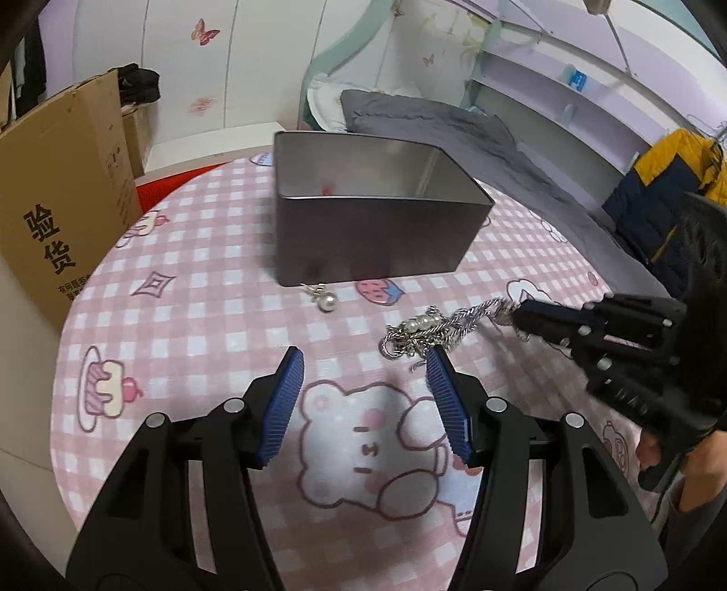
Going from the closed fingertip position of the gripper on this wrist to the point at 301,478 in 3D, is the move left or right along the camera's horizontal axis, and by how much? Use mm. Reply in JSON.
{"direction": "left", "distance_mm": 29}

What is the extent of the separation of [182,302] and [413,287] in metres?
0.155

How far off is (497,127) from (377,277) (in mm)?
1672

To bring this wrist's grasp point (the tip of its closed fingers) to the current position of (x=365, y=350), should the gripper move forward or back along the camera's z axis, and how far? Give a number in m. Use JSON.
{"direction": "forward", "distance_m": 0.026}

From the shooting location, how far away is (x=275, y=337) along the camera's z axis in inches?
5.91

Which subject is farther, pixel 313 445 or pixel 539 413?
pixel 539 413

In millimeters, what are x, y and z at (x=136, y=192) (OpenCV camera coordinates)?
(-773, -295, 678)

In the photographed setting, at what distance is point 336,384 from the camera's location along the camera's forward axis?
0.140 metres

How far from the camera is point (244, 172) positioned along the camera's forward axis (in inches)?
9.89

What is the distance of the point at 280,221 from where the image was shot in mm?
138

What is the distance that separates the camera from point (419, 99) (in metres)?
1.162

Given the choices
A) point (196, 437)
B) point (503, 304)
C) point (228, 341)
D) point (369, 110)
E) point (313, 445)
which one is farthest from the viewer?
point (369, 110)

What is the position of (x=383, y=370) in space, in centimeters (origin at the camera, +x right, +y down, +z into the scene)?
(1.0, 5.0, 15.1)

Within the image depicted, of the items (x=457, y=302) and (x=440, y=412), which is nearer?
(x=440, y=412)

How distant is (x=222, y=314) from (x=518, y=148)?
1.891m

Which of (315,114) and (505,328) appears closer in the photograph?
(505,328)

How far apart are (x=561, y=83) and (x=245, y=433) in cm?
176.0

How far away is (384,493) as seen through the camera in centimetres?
10.5

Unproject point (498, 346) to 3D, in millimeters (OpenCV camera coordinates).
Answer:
(93, 46, 177)

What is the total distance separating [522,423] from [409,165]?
22.3cm

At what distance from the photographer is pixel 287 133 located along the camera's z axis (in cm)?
18.1

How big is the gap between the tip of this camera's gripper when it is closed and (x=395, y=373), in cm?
3.2

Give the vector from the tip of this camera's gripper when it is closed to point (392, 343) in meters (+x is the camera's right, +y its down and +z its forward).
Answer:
(0.016, 0.003, 0.033)

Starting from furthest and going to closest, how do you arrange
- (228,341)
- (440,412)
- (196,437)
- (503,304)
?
(503,304)
(228,341)
(440,412)
(196,437)

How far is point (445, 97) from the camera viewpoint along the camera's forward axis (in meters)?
1.510

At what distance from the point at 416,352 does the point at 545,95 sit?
178.0 centimetres

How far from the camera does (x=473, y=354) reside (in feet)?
0.555
